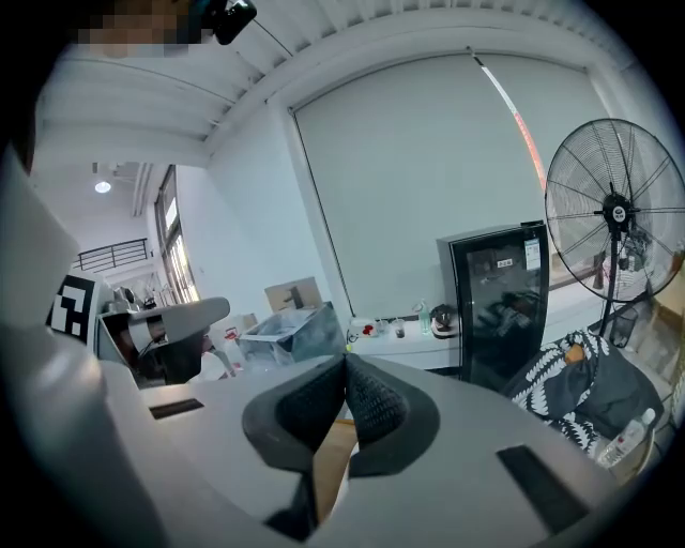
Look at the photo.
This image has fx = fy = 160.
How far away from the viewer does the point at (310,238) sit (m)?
1.141
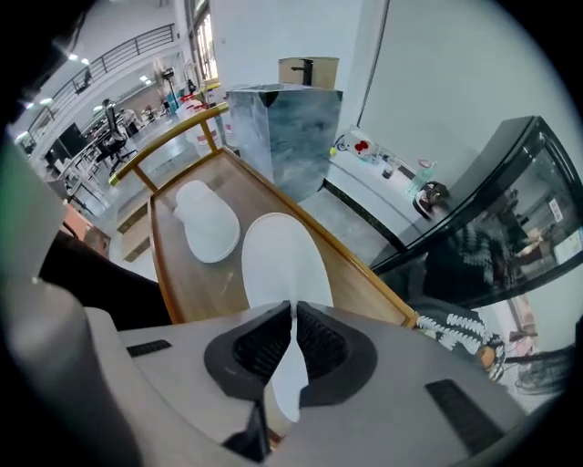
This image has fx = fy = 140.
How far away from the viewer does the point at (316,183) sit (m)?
1.124
